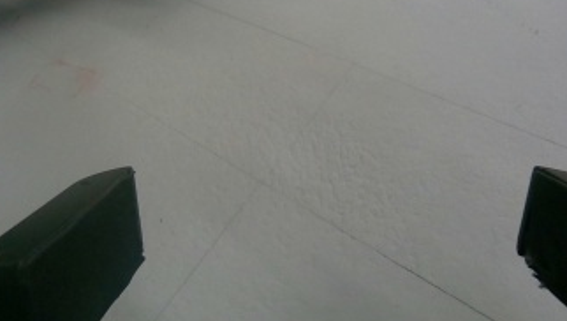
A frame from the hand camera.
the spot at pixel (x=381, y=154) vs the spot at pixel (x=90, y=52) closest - the spot at pixel (x=381, y=154)
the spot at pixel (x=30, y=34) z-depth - 30 centimeters
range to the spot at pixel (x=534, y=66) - 21 centimeters
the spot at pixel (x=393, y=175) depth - 19 centimeters
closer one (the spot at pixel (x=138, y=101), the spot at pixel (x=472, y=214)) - the spot at pixel (x=472, y=214)
